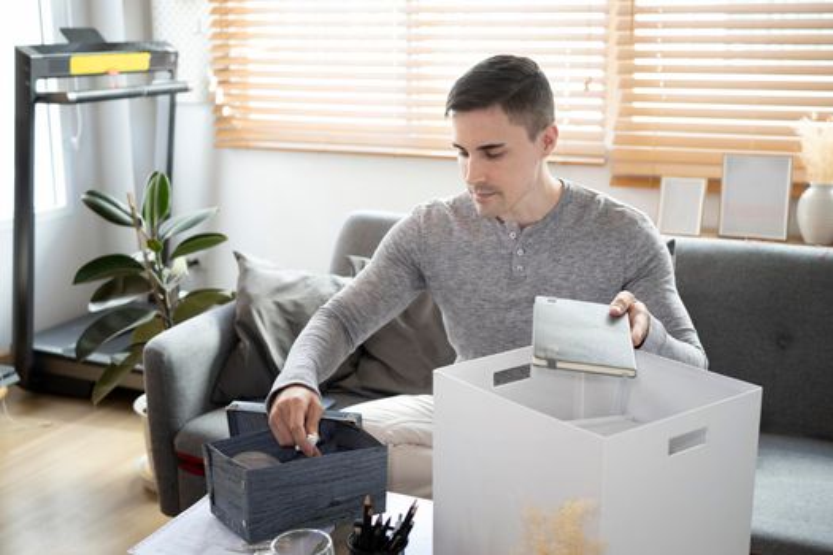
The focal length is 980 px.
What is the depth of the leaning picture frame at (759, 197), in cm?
262.1
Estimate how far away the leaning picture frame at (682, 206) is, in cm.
274.4
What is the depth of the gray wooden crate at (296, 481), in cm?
117.0
